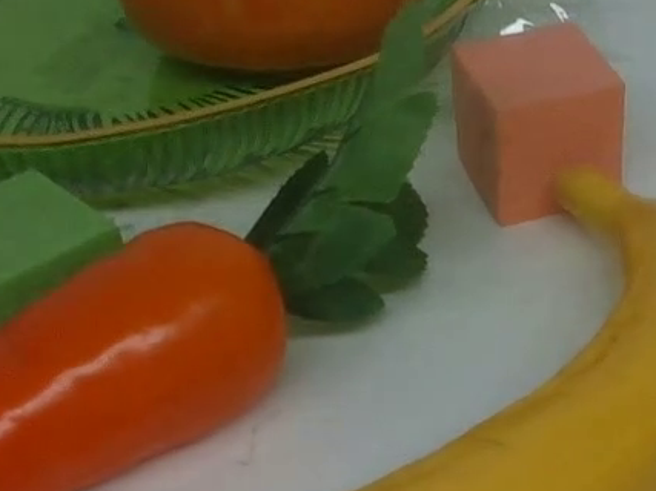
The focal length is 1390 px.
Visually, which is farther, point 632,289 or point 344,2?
point 344,2

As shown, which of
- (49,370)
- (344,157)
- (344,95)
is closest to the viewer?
(49,370)

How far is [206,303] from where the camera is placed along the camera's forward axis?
276 mm

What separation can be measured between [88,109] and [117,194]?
0.155 feet

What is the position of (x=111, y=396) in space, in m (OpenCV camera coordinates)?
(-0.040, 0.029, 0.271)

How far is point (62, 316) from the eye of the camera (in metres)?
0.275

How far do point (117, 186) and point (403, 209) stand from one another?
7.7 cm

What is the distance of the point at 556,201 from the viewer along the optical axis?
354 mm

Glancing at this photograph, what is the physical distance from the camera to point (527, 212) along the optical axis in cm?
35.5

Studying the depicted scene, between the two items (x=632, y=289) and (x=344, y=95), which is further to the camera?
(x=344, y=95)

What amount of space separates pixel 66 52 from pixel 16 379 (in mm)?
184

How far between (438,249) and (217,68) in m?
0.099

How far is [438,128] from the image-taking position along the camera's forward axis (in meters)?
0.396

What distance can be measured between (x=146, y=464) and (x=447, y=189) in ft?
0.380

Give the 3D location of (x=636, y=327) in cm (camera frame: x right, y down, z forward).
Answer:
(6.0, 1.6, 26.6)

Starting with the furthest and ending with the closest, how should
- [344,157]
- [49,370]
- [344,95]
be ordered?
1. [344,95]
2. [344,157]
3. [49,370]

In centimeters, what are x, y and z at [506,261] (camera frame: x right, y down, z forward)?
(4.4, 0.4, 34.5)

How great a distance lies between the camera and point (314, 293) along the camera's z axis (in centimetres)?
31.8

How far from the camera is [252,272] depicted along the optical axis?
283mm

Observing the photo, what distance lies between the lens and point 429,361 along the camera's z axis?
0.320m

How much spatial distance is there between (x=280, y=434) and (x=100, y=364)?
0.052 metres

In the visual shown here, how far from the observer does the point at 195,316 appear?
0.275m
